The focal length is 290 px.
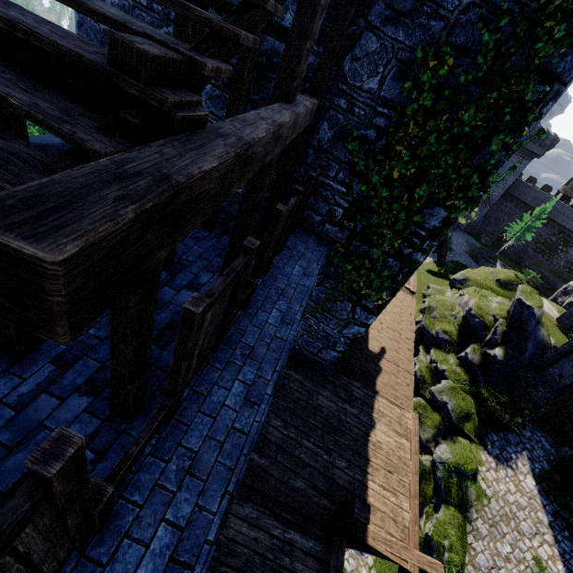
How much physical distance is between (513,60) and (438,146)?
57.2 inches

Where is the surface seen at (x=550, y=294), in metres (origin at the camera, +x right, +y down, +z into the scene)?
(38.25, 1.16, 42.26)

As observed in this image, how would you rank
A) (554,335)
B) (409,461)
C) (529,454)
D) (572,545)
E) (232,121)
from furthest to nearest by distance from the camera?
(554,335) → (529,454) → (572,545) → (409,461) → (232,121)

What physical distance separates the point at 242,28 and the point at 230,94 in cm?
420

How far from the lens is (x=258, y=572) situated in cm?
545

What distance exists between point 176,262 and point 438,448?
1479 centimetres

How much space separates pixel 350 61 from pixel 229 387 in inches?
232

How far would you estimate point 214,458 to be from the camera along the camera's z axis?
115 inches

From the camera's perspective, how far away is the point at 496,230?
54.2 m

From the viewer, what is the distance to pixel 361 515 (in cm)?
582

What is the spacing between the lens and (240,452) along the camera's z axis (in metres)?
3.06

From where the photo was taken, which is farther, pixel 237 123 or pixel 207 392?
pixel 207 392

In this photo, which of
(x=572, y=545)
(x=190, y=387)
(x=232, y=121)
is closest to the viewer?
(x=232, y=121)

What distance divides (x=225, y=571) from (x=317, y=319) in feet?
18.6

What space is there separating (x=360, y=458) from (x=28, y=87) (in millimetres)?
8963

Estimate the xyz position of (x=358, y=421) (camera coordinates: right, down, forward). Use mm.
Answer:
(2110, 3931, 8540)

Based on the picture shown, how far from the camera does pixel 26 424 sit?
341 cm

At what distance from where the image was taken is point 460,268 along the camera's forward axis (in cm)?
3592

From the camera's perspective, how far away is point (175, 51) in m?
1.69

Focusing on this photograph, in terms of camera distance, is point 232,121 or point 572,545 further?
point 572,545

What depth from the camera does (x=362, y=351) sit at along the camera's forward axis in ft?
35.9

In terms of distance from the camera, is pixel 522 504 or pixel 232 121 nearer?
pixel 232 121

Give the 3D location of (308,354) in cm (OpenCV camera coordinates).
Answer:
(70, 220, 941)
